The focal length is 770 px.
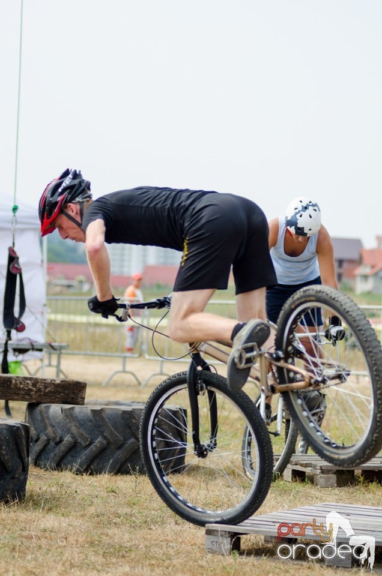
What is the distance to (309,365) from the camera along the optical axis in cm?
369

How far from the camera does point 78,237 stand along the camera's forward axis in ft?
14.0

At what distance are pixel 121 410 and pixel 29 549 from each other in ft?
7.07

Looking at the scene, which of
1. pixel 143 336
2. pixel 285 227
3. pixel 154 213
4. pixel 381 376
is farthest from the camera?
pixel 143 336

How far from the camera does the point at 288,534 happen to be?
12.8 feet

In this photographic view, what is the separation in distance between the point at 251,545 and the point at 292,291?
2.42 metres

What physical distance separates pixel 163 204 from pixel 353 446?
1.57 meters

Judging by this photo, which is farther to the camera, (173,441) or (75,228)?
(173,441)

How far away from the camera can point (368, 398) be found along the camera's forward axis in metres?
3.48

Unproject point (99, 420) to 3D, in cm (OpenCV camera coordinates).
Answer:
(-71, 103, 594)

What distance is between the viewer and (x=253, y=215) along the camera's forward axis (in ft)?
13.4

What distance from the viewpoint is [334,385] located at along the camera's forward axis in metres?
3.56

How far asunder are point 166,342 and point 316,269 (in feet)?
24.9

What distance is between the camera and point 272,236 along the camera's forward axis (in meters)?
5.88

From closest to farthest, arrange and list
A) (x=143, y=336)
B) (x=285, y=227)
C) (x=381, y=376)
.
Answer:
1. (x=381, y=376)
2. (x=285, y=227)
3. (x=143, y=336)

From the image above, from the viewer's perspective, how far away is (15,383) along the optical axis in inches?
237

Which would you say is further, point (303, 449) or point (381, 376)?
point (303, 449)

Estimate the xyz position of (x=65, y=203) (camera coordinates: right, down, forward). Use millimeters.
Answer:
(-694, -471, 4242)

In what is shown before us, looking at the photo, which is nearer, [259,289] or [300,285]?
[259,289]

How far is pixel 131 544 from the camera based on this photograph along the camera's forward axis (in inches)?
161

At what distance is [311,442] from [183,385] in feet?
2.96

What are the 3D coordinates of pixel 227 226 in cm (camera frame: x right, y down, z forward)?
(18, -31, 389)

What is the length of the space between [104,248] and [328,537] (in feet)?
6.08
